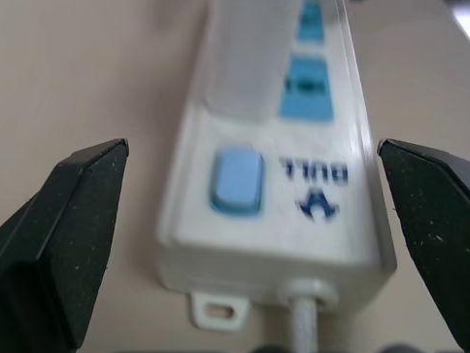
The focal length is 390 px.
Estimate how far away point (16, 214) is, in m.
0.068
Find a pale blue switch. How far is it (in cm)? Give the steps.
Location: (238, 169)
Opposite edges: (212, 179), (263, 182)
Span in the image = √((263 - 212)² + (182 - 179)²) = 51 px
Physical span ≈ 1.3 cm
Depth = focal length · physical span / span in the image = 390 · 1.3 / 51 = 9.9 cm
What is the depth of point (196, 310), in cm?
10.6
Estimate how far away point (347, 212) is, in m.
0.096
